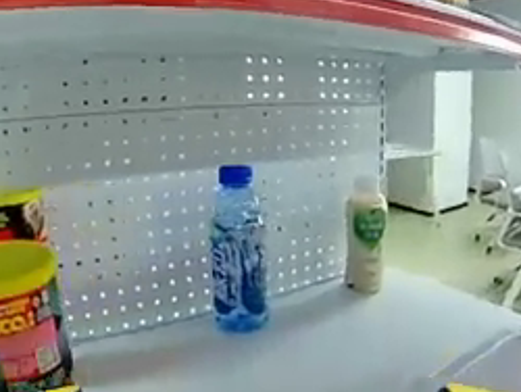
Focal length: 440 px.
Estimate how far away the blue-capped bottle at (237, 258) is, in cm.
54.7
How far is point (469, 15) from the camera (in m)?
0.372
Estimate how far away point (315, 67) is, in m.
0.645
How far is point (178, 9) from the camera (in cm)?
23.6
